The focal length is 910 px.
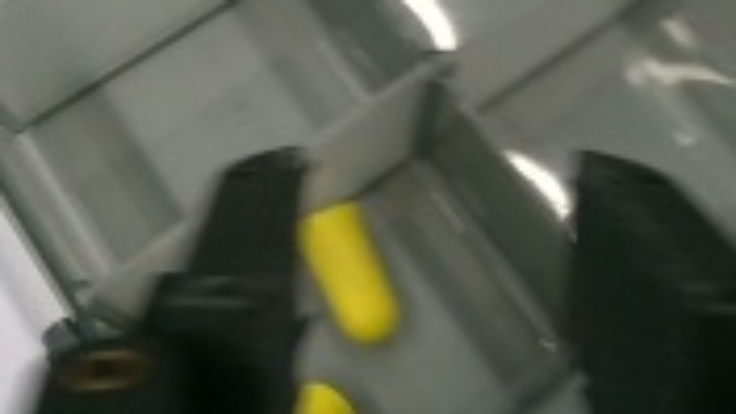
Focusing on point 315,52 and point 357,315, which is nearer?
point 357,315

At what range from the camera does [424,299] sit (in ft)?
0.556

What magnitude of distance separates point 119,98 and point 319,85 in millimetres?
40

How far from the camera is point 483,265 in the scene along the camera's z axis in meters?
0.171

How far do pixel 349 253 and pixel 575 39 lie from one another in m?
0.065

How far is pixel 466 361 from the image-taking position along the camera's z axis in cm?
16.7

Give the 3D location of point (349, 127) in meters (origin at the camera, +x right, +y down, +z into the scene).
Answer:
(-0.003, -0.012, 0.136)

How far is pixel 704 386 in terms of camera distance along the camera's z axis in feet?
0.239

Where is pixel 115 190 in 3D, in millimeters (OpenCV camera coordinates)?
(-49, -3, 174)

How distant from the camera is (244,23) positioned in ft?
0.597

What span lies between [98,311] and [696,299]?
0.073m

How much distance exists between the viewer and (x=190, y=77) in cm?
17.9

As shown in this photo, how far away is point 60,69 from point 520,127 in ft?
0.289

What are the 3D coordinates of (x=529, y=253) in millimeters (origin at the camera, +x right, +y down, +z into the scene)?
(27, 8, 156)

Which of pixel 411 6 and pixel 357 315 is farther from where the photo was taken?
pixel 411 6

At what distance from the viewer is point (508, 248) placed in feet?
0.546

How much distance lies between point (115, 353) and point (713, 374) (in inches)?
1.83

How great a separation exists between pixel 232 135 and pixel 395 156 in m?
0.034

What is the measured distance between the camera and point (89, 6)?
0.154 metres

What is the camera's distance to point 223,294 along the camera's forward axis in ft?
0.246
